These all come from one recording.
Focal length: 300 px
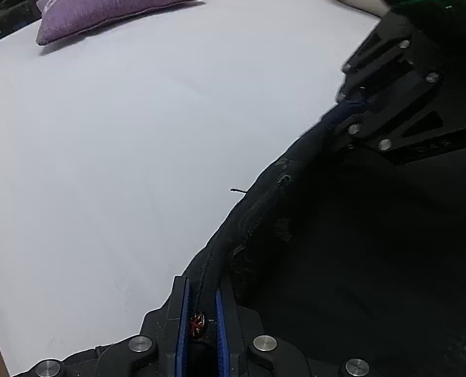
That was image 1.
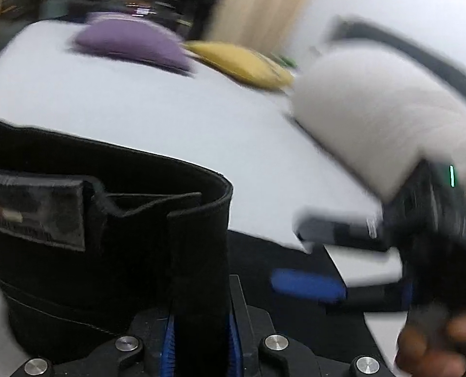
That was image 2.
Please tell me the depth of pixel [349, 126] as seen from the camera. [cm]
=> 94.7
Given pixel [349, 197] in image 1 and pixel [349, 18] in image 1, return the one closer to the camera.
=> pixel [349, 197] in image 1
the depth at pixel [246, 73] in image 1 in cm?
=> 40.3
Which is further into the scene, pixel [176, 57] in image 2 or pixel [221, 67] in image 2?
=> pixel [221, 67] in image 2
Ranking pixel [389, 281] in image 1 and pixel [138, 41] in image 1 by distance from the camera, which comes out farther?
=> pixel [138, 41] in image 1
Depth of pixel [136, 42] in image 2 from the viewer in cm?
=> 104.5
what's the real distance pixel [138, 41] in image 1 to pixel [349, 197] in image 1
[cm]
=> 51.0
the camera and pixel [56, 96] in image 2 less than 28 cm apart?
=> no
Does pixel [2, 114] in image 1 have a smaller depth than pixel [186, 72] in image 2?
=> yes
